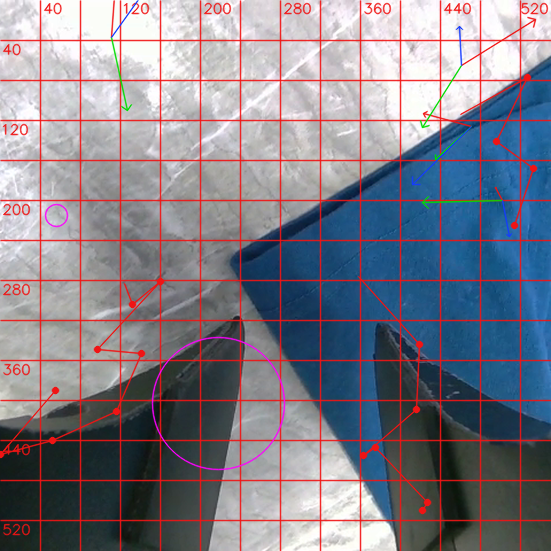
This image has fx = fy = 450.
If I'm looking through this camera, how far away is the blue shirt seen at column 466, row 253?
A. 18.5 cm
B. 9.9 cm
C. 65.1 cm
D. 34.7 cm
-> A
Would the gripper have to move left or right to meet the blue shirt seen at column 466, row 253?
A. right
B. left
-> A
